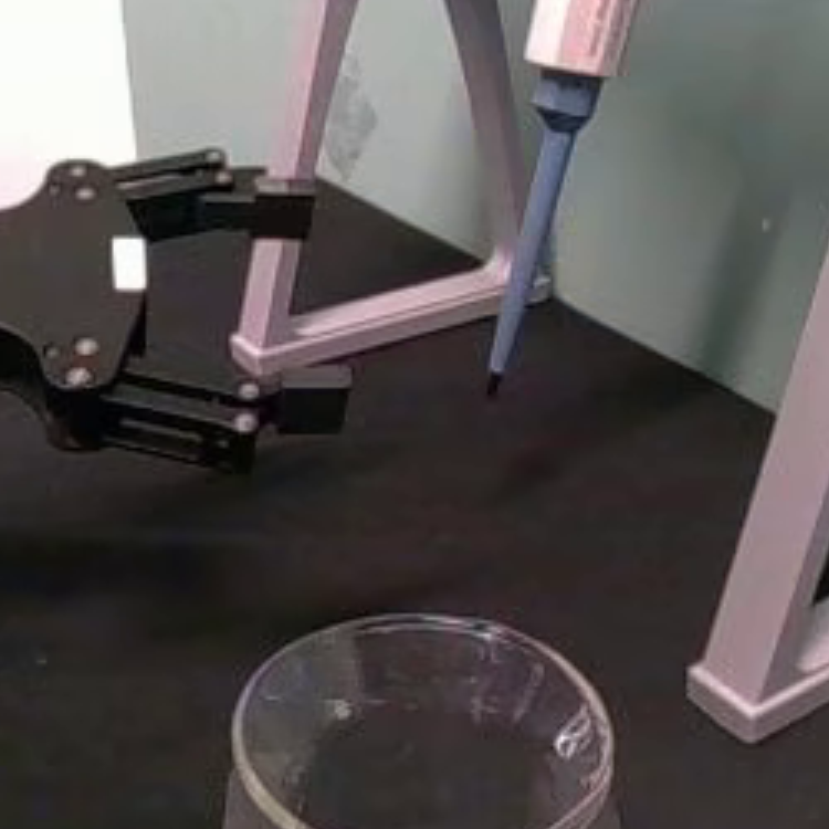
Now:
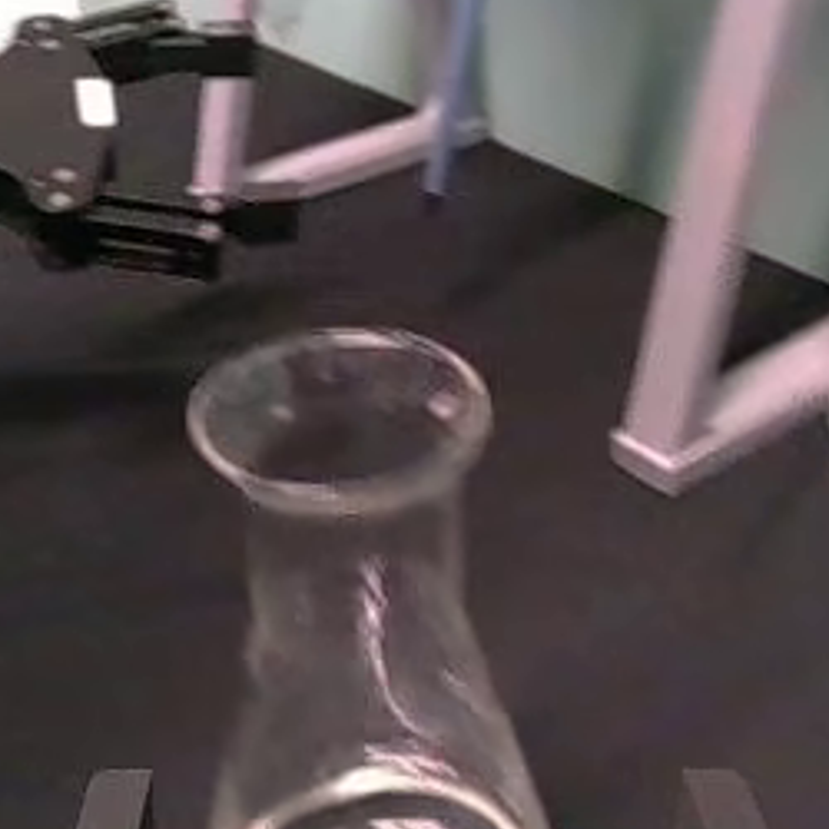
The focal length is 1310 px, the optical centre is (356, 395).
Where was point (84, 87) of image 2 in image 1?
[118, 246]
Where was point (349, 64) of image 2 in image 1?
[411, 207]
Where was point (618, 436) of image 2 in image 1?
[697, 671]
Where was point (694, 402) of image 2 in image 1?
[785, 639]
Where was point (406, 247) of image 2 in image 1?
[460, 415]
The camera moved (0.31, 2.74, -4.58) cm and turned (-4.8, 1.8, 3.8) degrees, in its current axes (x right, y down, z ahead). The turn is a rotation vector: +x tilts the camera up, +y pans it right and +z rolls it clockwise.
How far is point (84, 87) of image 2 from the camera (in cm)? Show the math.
In image 1: (118, 246)
Lens distortion: small
Without the rotation = (118, 246) rotated by (4.8, -1.8, -3.8) degrees = (59, 150)
Shift in y = 150 - 87 = 63 px
Pixels from centre = 150 - 395 = -245 px
Depth = (focal length × move down - pixels from centre × move ahead) / shift = (1310 × 2.74 - (-245) × (-4.58)) / 63 = (3589.4 - 1122.1) / 63 = 2467.3 / 63 = 39.2 cm
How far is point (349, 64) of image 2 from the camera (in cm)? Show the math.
In image 1: (411, 207)
Lens distortion: small
Without the rotation = (411, 207) rotated by (4.8, -1.8, -3.8) degrees = (354, 92)
Shift in y = 92 - 64 = 28 px
Pixels from centre = 92 - 395 = -303 px
Depth = (focal length × move down - pixels from centre × move ahead) / shift = (1310 × 2.74 - (-303) × (-4.58)) / 28 = (3589.4 - 1387.74) / 28 = 2201.66 / 28 = 78.6 cm
